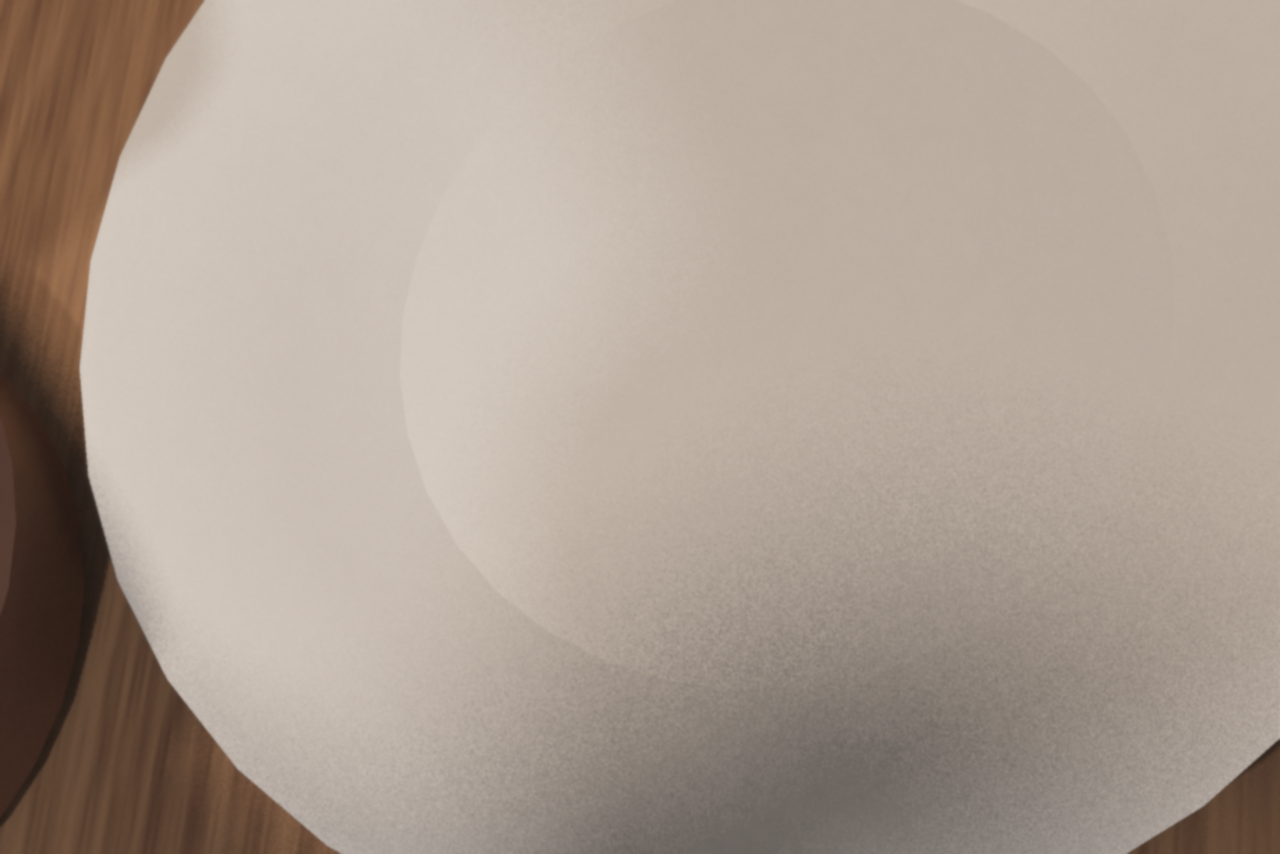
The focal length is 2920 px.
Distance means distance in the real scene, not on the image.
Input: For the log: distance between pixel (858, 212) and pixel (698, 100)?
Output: ~0.035 m
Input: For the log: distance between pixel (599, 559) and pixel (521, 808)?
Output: ~0.045 m
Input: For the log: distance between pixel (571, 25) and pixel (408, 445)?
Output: ~0.078 m
